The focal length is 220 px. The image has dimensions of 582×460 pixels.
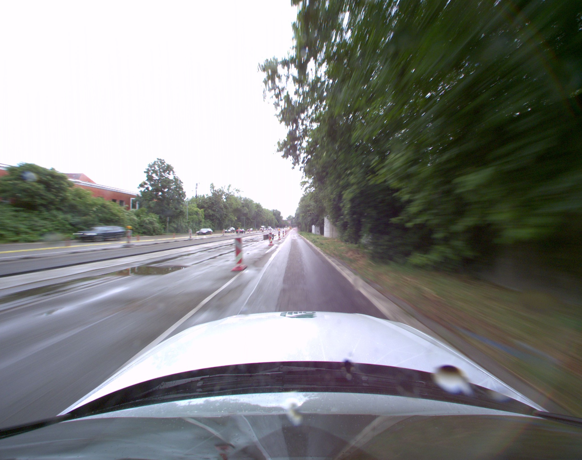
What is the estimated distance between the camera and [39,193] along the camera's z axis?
23.7 m

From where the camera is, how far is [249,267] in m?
8.69

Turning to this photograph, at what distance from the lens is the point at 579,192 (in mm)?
2272

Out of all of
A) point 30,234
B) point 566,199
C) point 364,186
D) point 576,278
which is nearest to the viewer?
point 566,199

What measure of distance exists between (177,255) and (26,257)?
245 inches

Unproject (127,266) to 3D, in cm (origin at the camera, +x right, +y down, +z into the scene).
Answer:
(-704, 156, 915)

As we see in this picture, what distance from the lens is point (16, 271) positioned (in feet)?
24.0

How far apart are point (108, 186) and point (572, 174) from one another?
56.4 meters

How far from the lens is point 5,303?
453cm

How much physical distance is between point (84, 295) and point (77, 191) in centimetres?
3434

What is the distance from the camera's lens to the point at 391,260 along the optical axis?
26.8 ft

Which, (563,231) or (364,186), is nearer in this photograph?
(563,231)

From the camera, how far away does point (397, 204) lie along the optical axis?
26.7ft

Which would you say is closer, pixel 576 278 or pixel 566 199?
pixel 566 199

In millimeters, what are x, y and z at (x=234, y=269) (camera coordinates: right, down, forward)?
(-2264, 1510, 8210)

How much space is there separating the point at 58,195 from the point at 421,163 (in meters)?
35.9

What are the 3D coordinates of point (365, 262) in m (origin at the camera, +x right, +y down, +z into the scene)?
(2.50, 1.19, 7.76)

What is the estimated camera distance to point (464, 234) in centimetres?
564

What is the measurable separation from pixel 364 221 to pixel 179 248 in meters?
14.5

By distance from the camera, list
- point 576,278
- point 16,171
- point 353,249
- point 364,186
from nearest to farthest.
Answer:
point 576,278 < point 364,186 < point 353,249 < point 16,171

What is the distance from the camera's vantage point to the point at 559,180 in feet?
8.35

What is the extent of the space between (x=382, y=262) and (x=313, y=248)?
9845 millimetres

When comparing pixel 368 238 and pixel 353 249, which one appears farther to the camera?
pixel 353 249
